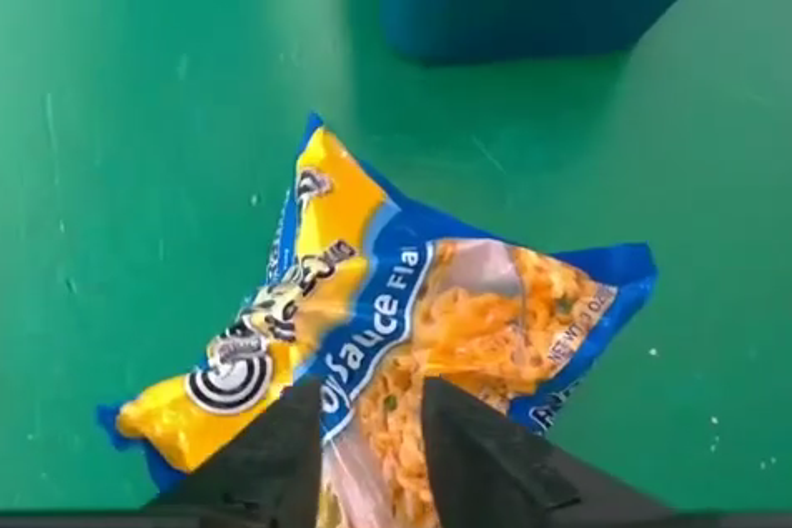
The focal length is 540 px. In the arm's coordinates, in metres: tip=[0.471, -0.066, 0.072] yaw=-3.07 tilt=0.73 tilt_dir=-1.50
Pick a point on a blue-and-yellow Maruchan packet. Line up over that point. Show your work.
Blue-and-yellow Maruchan packet: at (336, 317)
Where the gripper would land: (364, 423)
Offset right in the picture ≈ -0.007 m
Offset up in the picture ≈ 0.028 m
Picture right, in the arm's axes = (cos(yaw), sin(yaw)) = (cos(-3.07), sin(-3.07)) = (-0.997, -0.072)
Picture up, in the arm's axes = (-sin(yaw), cos(yaw)) = (0.072, -0.997)
Move = offset right * picture right + offset up * picture up = -0.007 * (-0.997, -0.072) + 0.028 * (0.072, -0.997) = (0.009, -0.027) m
Target = tip + move = (0.471, -0.066) + (0.009, -0.027) = (0.480, -0.093) m
Distance to move = sqrt(0.009^2 + (-0.027)^2) = 0.028 m
Lined up before the move (within 0.02 m)? 0.028 >= 0.02, so no
